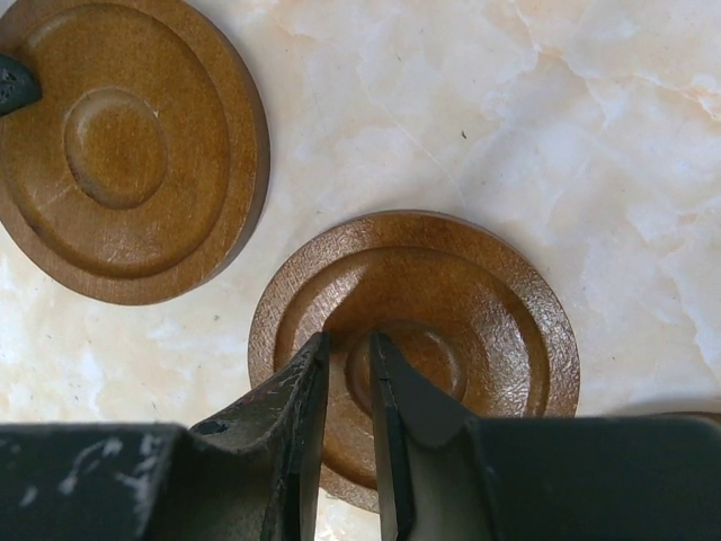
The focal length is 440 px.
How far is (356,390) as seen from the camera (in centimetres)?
15.5

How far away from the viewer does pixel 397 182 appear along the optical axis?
0.469ft

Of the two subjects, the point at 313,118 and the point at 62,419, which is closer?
the point at 313,118

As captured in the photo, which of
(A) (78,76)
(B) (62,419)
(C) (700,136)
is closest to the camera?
(C) (700,136)

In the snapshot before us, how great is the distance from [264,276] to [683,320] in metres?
0.14

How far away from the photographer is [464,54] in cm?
13.1

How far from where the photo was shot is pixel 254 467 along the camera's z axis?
45 mm

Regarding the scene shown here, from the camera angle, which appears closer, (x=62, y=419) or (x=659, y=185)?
(x=659, y=185)

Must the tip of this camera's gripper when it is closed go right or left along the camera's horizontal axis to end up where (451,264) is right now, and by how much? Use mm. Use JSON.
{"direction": "right", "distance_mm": 32}

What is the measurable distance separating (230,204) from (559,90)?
4.21 inches

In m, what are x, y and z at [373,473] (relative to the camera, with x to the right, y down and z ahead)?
(0.005, 0.072, 0.159)

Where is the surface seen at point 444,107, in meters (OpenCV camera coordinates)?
(0.026, -0.051, 0.135)

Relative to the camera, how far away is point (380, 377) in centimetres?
10.1

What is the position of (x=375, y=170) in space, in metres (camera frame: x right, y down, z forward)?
(0.005, -0.034, 0.143)

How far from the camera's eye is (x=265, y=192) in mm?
151

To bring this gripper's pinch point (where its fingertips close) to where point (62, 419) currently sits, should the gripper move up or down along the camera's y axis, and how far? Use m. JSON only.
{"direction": "down", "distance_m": 0.044}

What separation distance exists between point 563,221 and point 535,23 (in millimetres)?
58

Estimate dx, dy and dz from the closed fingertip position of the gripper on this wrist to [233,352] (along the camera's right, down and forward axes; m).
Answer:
(-0.045, 0.010, 0.020)

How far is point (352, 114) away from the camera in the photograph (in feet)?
0.46

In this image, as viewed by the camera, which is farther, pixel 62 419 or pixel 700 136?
pixel 62 419

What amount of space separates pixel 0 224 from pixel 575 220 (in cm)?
21.5

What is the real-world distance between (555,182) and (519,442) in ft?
0.39

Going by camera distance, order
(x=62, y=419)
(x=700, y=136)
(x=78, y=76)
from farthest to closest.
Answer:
1. (x=62, y=419)
2. (x=78, y=76)
3. (x=700, y=136)

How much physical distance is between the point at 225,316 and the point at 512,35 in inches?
5.24

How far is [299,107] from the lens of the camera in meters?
0.14

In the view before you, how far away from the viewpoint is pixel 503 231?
0.14 metres

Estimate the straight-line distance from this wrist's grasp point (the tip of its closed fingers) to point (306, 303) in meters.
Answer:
0.02
